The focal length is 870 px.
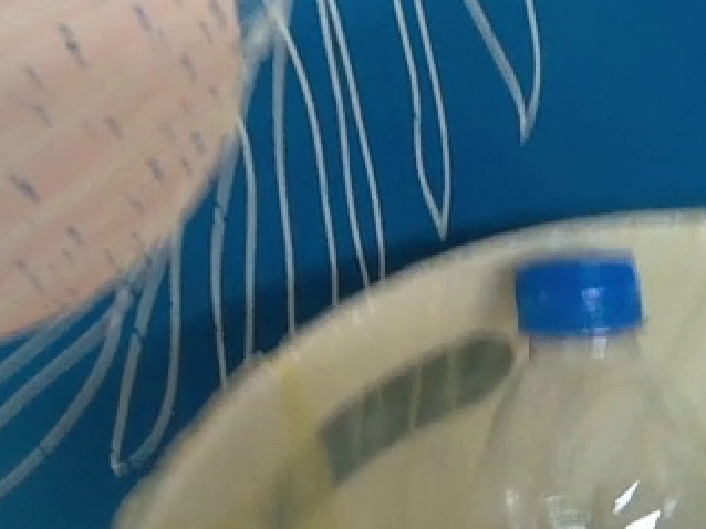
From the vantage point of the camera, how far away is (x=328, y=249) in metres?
0.262

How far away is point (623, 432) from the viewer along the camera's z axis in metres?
0.224

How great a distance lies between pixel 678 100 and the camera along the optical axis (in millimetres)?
270

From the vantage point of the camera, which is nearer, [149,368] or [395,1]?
[395,1]

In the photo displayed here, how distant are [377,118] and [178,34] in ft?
0.197

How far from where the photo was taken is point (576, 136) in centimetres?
26.6

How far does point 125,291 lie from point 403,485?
9.6 centimetres

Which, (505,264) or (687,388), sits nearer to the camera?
(505,264)

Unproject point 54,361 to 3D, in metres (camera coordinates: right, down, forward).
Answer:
(-0.087, 0.028, 0.254)

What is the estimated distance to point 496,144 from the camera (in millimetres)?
258

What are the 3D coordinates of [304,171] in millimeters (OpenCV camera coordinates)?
(-14, -26, 243)

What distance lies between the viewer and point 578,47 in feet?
0.810

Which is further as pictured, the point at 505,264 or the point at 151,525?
the point at 505,264

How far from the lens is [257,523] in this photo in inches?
7.84

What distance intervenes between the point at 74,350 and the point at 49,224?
1.74 inches

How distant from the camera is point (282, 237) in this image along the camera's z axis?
25.4cm

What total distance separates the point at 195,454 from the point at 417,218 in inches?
4.55

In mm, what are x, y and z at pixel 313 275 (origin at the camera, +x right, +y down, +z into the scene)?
(-12, 3, 266)

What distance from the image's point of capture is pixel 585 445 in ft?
0.733

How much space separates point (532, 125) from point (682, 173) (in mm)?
65

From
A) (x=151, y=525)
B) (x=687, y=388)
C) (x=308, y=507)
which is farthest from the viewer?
(x=687, y=388)

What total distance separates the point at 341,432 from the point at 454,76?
3.98 inches

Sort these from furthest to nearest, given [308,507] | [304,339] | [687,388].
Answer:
[687,388] > [308,507] > [304,339]
